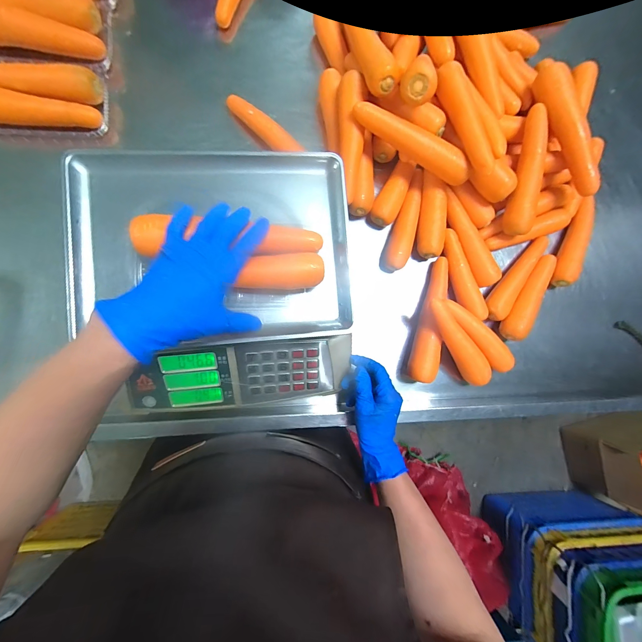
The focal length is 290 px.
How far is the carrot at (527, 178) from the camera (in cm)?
49.7
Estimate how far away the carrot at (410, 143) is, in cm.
44.0
